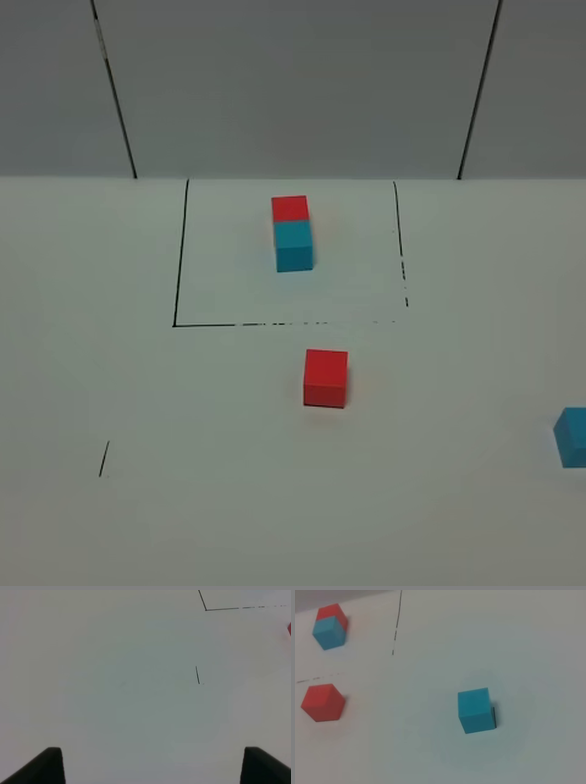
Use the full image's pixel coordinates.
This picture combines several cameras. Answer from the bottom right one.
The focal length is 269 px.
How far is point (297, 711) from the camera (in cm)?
47.9
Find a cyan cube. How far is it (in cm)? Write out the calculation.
Position in the image: (476, 710)
Endpoints: (472, 690), (479, 731)
Size in the image = √((479 − 472)² + (731 − 690)²) = 42 px
True size ≈ 5.9 cm
Depth = focal length × true size / size in the image = 269 × 5.9 / 42 = 37.8 cm
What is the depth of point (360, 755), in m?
0.404
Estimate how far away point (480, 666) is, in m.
0.461
